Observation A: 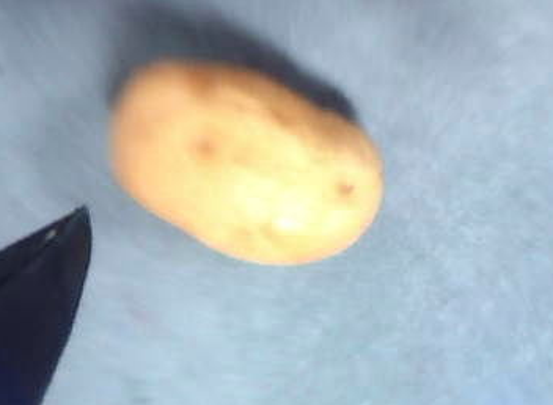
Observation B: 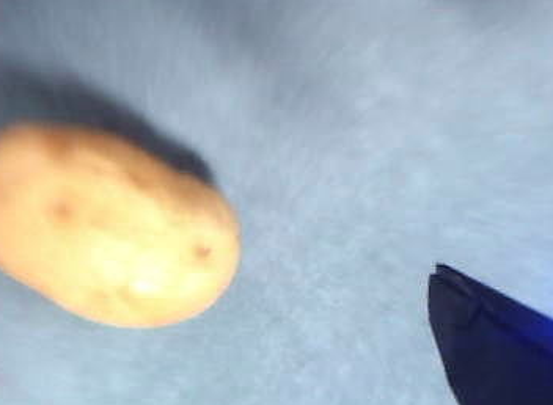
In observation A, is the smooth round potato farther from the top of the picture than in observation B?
no
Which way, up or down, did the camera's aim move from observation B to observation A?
down
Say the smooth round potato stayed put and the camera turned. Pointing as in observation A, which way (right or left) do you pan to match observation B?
right
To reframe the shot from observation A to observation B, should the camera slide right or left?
right
